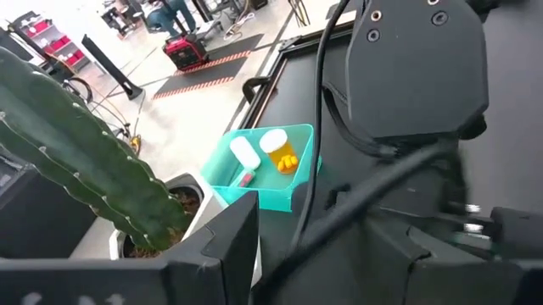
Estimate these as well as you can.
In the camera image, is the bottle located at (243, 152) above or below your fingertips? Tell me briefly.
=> In the camera image, the bottle located at (243, 152) is above the fingertips.
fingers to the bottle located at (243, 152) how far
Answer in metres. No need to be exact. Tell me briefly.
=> 0.40 m in a straight line.
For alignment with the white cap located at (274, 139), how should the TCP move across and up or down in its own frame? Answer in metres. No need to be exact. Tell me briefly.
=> Move 0.01 m left and 0.08 m down.
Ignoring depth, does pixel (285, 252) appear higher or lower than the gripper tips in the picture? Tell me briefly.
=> In the picture, pixel (285, 252) appears lower than the gripper tips.
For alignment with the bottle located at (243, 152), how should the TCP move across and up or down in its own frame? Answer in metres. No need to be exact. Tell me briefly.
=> Go 0.07 m left and 0.11 m down.
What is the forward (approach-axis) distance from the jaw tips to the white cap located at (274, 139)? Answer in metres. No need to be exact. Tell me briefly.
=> The white cap located at (274, 139): 0.35 m.
